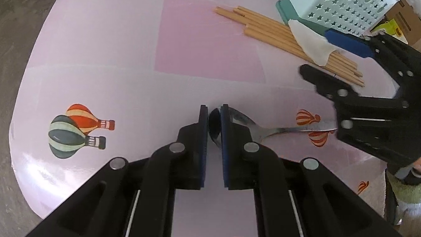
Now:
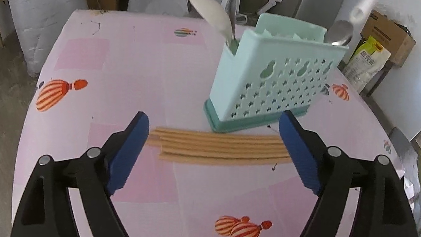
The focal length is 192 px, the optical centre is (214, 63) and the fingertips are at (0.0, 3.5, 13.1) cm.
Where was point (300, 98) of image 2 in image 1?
[354, 26]
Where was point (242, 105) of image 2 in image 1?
[322, 7]
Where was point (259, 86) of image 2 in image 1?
out of view
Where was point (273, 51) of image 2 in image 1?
out of view
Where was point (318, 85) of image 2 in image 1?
[369, 21]
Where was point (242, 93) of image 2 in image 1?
out of view
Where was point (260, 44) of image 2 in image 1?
out of view
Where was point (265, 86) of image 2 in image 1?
out of view
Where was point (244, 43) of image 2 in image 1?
out of view
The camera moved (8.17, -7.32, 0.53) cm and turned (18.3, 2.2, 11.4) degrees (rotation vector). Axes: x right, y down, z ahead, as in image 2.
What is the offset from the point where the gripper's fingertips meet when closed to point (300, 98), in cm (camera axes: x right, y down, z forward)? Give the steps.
In image 1: (354, 26)
Lens distortion: too large to triangulate
Depth ≈ 26.5 cm
Right of the camera ≈ 12.9 cm
Down from the camera ≈ 5.2 cm
From the fingertips = (right, down, depth) - fingertips = (12.9, 5.2, 26.5) - (0.0, 3.5, 13.1) = (12.9, 1.7, 13.4) cm
Is that point where the fingertips would close? no
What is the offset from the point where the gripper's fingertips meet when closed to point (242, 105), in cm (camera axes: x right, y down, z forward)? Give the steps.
In image 1: (322, 7)
Lens distortion: too large to triangulate
Depth ≈ 21.7 cm
Right of the camera = (x - centre x) * depth / focal length = (242 - 214) * 21.7 / 192 = 3.2 cm
Down from the camera = (y - centre y) * depth / focal length = (105 - 63) * 21.7 / 192 = 4.7 cm
From the fingertips = (right, down, depth) - fingertips = (3.2, 4.7, 21.7) - (0.0, 3.5, 13.1) = (3.2, 1.2, 8.6) cm
Is that point where the fingertips would close? no
